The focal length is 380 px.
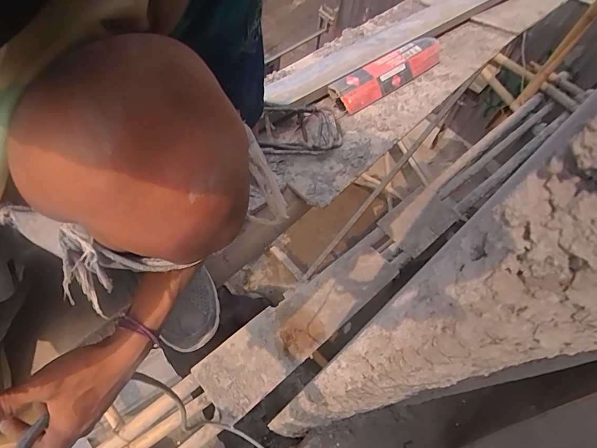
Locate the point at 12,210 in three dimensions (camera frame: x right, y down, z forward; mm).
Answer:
(-201, -10, 250)

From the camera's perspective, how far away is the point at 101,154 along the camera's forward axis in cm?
14.6

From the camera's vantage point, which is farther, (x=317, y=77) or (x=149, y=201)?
(x=317, y=77)

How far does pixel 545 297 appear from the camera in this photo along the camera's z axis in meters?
0.144

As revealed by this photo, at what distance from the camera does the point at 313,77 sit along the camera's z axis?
0.782 metres

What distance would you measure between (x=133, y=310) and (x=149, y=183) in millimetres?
239

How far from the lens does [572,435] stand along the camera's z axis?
1.260 metres

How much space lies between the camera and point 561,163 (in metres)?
0.112

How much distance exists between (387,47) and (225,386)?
209.1 centimetres

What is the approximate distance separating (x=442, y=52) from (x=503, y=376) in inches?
27.80

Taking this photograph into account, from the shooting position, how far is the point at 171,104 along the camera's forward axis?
0.161 metres

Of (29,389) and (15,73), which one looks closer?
(15,73)

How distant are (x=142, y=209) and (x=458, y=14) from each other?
1.121 m

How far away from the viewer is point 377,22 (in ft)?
3.349

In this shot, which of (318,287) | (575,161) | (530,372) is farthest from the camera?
(318,287)

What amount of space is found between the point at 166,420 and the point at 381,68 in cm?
222.7

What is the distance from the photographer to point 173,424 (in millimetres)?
2165

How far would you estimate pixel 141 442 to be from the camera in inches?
82.90

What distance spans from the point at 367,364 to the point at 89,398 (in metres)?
0.243

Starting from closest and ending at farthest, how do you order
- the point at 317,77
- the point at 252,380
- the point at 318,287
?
1. the point at 317,77
2. the point at 252,380
3. the point at 318,287

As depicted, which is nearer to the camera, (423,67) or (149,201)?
(149,201)

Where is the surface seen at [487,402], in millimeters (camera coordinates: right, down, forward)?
(428, 407, 910)

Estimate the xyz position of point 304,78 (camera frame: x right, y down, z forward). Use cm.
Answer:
(1.0, -29.6, 78.0)
